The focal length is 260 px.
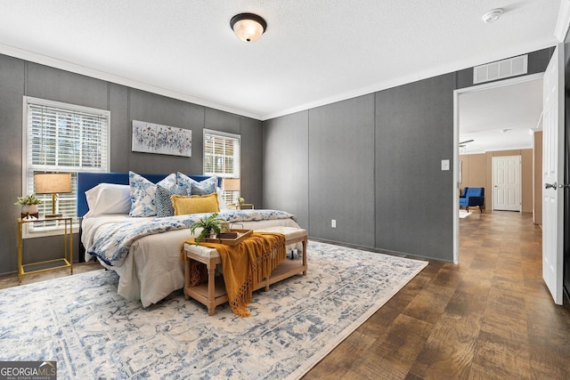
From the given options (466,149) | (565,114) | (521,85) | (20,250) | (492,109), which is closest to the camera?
(565,114)

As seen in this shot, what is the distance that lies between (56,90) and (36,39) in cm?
62

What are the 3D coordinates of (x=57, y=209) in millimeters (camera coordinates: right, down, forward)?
(-2886, 249, 3346)

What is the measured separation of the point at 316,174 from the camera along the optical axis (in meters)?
4.91

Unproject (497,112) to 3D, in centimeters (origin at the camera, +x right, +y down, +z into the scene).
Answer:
(436, -159, 542)

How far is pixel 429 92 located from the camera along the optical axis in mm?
3590

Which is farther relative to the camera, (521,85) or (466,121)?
(466,121)

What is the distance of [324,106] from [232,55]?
2104mm

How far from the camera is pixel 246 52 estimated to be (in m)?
3.09

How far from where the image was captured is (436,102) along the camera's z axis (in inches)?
139

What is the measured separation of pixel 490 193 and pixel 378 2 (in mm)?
10879

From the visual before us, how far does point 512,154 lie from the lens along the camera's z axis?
9.88 metres

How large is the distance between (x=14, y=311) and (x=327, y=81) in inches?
167

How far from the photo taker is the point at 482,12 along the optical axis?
2.36m

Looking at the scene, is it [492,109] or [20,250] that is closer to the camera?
[20,250]

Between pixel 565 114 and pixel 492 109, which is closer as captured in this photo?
pixel 565 114

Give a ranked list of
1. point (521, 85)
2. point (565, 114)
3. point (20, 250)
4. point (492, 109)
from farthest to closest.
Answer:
point (492, 109) → point (521, 85) → point (20, 250) → point (565, 114)

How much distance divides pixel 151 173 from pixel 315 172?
9.11ft

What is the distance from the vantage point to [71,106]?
3363 millimetres

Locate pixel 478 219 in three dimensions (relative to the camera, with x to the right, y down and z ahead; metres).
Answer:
(5.63, 0.85, 7.67)

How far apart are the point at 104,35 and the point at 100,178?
176cm

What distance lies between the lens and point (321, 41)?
2.84 m

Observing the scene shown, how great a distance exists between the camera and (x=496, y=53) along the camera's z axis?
3074 mm
